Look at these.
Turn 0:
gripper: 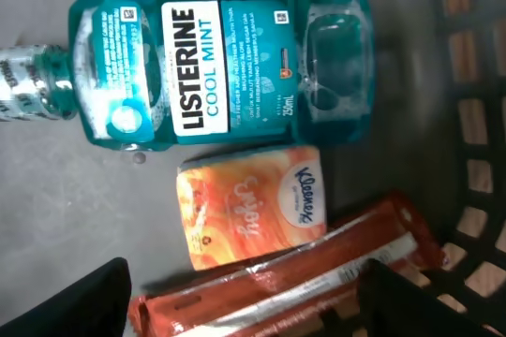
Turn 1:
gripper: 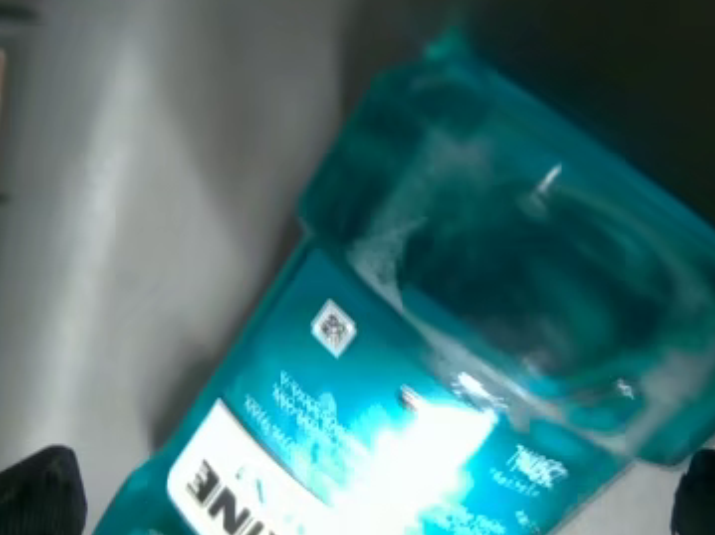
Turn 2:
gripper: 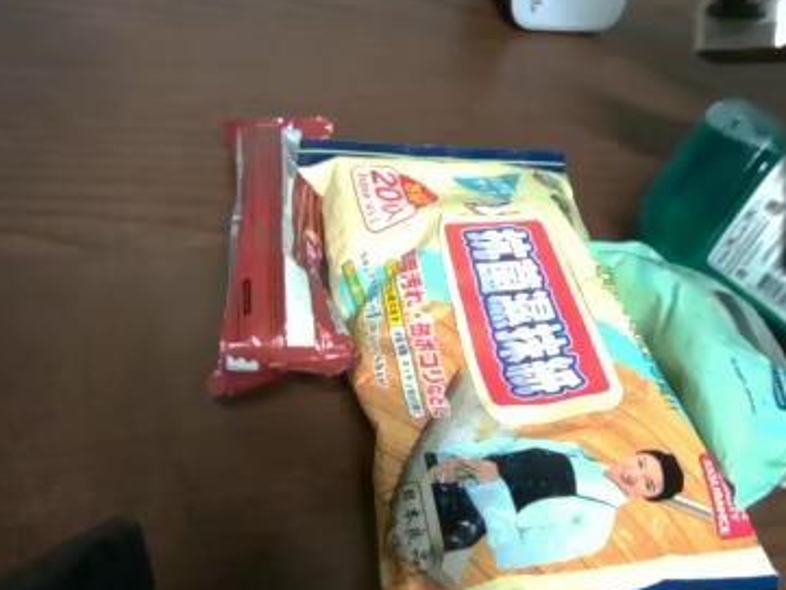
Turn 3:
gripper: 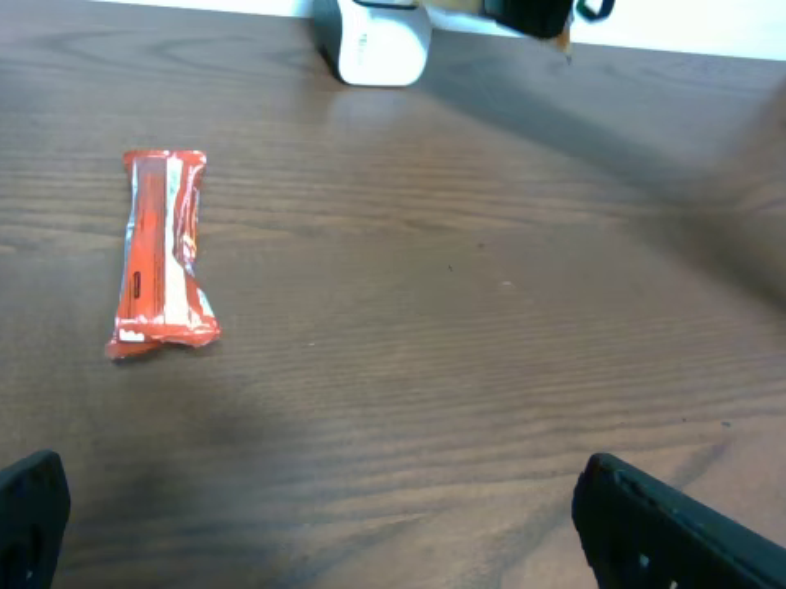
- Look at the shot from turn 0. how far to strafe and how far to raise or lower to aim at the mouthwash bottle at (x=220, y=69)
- 0.8 cm to the left and 5.4 cm up
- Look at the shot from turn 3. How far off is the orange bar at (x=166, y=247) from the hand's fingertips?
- 19.9 cm
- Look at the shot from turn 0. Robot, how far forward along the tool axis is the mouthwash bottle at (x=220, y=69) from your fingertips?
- 6.1 cm
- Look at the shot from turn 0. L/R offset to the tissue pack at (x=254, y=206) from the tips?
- 0.7 cm to the right
